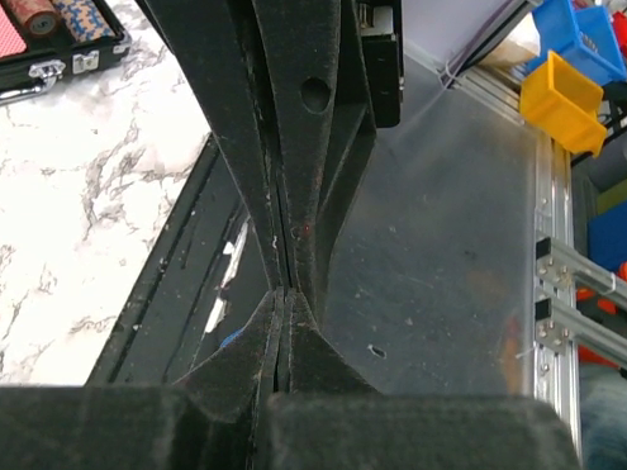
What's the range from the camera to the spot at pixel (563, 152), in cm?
95.9 cm
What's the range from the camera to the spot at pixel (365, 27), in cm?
15.0 cm
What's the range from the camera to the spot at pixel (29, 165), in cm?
48.3 cm
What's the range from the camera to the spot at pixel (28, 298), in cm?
43.5 cm
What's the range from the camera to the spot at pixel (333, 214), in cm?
18.0 cm
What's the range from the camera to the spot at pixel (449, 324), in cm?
65.1 cm
